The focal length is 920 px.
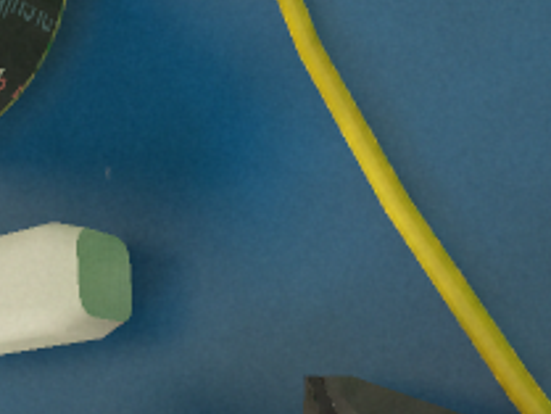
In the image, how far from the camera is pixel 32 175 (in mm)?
181

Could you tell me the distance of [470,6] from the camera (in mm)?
148

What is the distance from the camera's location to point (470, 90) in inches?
5.72

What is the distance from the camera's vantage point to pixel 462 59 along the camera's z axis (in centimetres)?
14.7

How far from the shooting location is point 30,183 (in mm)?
181

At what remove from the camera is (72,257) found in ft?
0.491
